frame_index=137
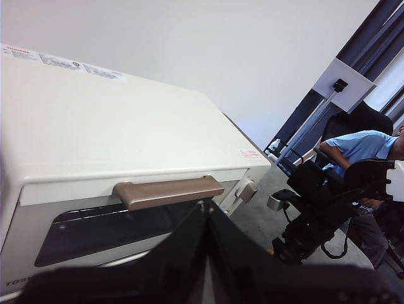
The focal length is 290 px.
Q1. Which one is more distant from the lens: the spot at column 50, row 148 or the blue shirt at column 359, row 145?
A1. blue shirt at column 359, row 145

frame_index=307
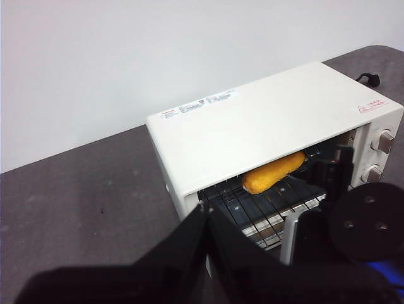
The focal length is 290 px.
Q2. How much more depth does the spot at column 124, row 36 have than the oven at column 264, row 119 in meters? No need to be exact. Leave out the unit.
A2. 0.25

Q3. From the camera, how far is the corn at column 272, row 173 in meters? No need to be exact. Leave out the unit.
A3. 0.41

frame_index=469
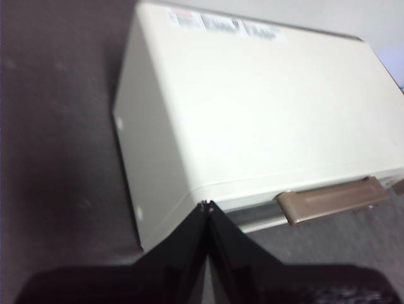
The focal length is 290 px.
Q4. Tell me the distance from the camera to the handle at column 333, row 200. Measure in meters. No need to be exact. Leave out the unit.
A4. 0.26

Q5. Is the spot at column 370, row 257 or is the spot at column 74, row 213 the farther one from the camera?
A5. spot at column 370, row 257

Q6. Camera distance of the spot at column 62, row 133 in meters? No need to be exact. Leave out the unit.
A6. 0.40

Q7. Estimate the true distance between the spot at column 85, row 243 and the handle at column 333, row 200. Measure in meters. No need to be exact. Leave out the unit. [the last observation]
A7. 0.28

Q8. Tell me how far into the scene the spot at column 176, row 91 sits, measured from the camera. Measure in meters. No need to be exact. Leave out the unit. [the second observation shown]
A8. 0.84

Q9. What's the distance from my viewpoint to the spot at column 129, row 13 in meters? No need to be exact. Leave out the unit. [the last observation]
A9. 0.59

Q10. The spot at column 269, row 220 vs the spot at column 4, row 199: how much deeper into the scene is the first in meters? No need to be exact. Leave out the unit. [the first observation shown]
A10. 0.54

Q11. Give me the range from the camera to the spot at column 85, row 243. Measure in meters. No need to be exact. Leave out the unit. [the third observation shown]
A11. 0.34

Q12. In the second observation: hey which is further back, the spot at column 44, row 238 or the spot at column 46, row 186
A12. spot at column 46, row 186

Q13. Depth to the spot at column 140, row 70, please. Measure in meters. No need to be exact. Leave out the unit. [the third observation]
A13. 0.28

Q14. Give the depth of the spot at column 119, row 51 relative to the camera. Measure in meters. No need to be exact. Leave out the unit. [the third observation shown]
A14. 0.53

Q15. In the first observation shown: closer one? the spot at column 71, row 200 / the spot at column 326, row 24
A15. spot at column 71, row 200

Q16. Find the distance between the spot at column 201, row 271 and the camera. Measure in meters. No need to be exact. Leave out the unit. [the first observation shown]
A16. 0.11

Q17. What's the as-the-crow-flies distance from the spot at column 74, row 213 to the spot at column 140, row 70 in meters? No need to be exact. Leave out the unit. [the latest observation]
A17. 0.20

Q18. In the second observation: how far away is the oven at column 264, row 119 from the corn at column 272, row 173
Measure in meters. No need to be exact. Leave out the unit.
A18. 0.09

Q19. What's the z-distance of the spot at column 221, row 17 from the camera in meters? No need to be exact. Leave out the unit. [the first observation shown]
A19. 0.83

